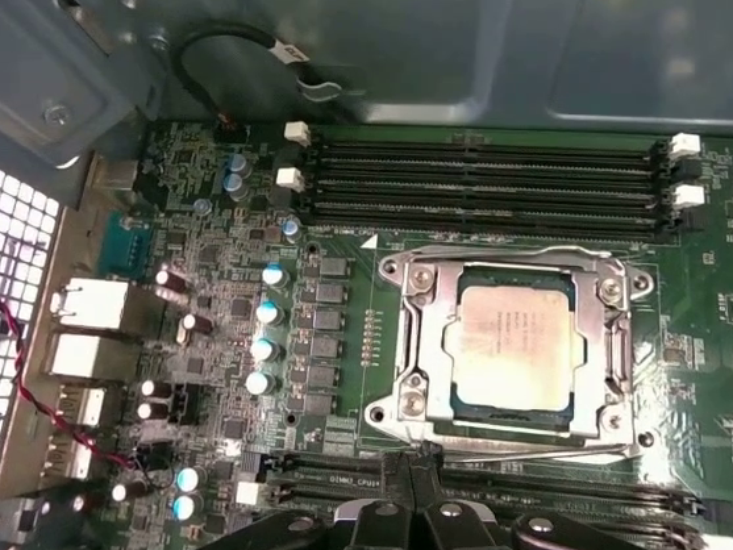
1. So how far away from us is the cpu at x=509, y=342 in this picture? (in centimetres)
18.6 cm.
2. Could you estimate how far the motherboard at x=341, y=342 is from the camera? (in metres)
0.200 m.
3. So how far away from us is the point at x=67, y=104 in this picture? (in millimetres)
162 mm.
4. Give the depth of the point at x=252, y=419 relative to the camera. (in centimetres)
19.8 cm.
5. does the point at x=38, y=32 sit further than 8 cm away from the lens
Yes.
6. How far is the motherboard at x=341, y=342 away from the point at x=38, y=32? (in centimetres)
13.5 cm.
